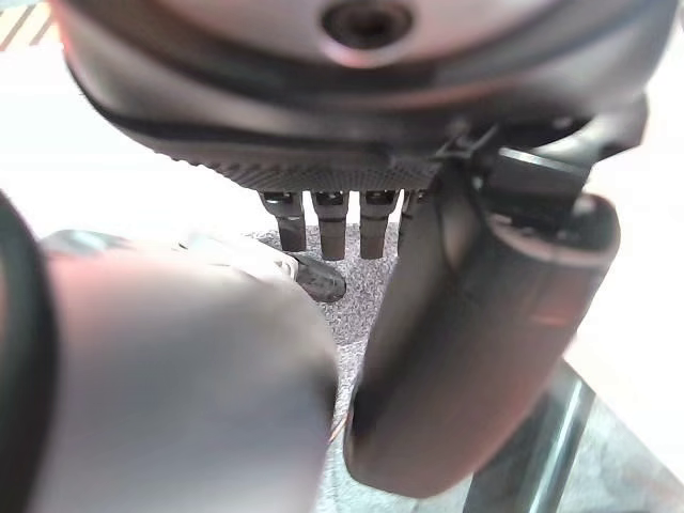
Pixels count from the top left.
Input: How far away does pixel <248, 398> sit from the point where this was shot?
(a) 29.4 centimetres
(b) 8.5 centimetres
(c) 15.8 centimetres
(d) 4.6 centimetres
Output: (b) 8.5 centimetres
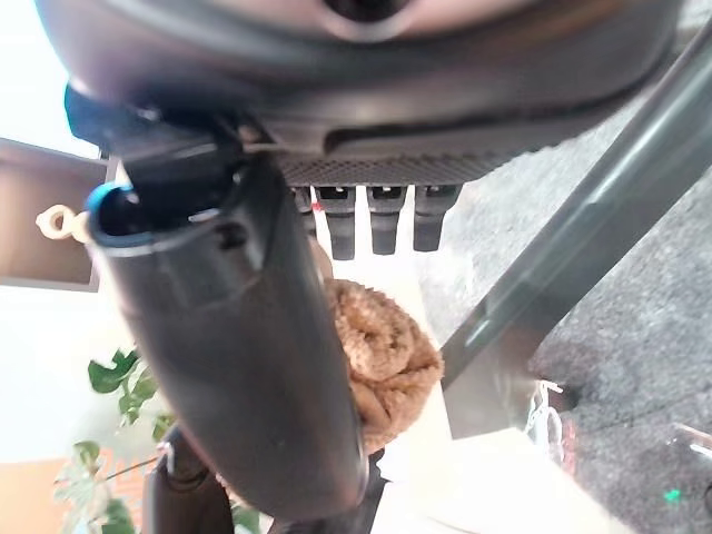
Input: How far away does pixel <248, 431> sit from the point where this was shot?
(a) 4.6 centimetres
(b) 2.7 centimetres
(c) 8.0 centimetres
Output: (c) 8.0 centimetres
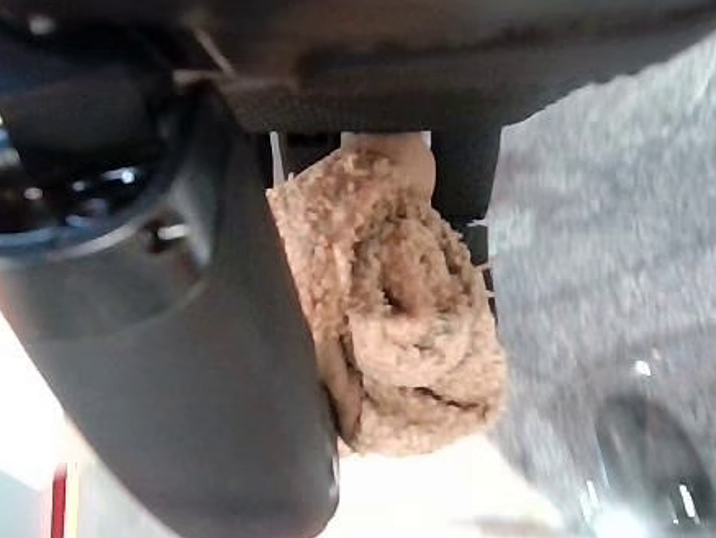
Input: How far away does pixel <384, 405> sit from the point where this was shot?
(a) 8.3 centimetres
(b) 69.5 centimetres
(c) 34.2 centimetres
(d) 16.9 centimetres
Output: (a) 8.3 centimetres
